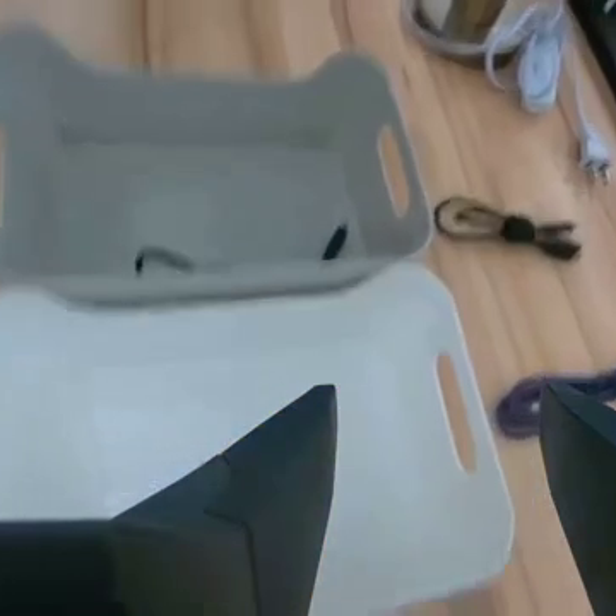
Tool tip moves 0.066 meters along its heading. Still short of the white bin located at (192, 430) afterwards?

Yes.

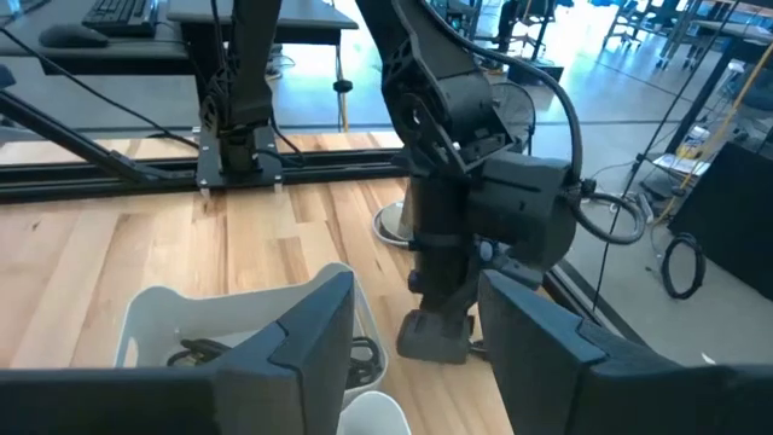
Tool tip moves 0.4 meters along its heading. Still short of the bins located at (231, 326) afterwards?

No.

